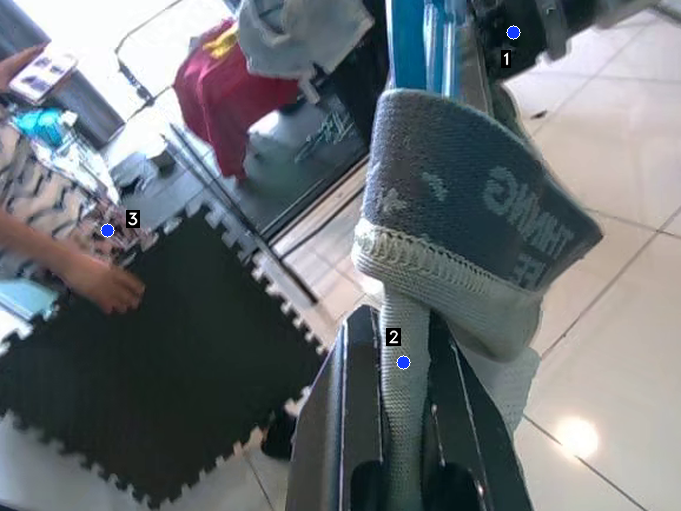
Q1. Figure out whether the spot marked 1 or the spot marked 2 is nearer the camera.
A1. spot marked 2

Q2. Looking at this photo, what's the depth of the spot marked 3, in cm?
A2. 103.8

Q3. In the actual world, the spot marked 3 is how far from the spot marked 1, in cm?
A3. 95.3

